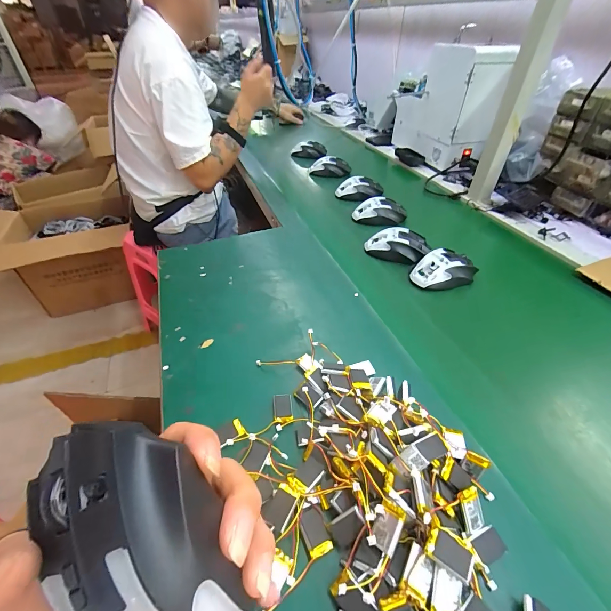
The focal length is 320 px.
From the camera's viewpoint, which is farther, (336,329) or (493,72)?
(493,72)

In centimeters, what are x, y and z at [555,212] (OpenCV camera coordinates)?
(56.4, -21.0, 71.1)

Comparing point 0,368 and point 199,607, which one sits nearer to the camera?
point 199,607

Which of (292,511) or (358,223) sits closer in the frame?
(292,511)

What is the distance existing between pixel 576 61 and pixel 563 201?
33.6 centimetres

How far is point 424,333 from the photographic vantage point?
1.597ft

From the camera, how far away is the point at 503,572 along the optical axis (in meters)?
0.249

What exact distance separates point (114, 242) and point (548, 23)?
5.039 feet

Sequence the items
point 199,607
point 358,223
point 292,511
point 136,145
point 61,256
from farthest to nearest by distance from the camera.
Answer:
point 61,256 → point 136,145 → point 358,223 → point 292,511 → point 199,607

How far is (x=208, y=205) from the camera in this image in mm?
1048

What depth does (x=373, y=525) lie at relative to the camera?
0.240 m

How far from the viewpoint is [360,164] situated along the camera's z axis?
123.2cm

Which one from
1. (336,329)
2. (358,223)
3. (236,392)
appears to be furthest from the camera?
(358,223)

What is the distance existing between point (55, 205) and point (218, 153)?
1291mm

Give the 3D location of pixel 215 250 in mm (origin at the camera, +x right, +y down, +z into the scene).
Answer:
(-173, -105, 603)

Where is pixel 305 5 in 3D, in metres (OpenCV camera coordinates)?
(0.002, -1.963, 2.062)

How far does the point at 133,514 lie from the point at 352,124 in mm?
1437

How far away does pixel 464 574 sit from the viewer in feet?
0.717

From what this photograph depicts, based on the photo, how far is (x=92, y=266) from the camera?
1.483 m

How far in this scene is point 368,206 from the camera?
69.0 cm

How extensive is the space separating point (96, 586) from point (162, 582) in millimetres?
25

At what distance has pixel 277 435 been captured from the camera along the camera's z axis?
0.323 metres

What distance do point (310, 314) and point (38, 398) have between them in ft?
4.552
